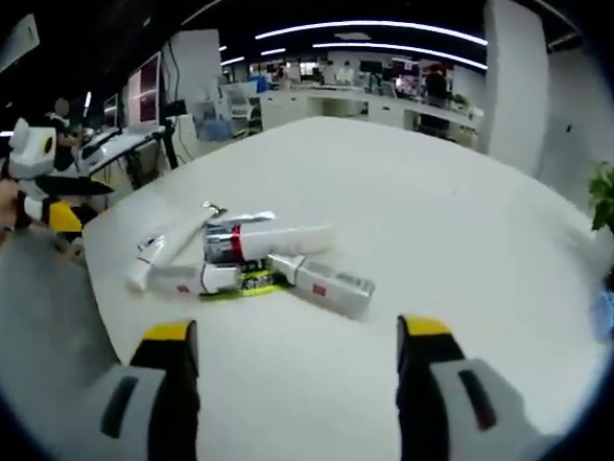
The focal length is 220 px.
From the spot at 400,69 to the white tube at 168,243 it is 511.9 cm.
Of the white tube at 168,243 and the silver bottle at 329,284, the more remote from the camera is the white tube.
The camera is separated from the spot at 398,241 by 30.1 cm.
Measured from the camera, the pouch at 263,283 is 24.7 cm away.
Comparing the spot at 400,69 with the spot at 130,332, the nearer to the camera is the spot at 130,332.
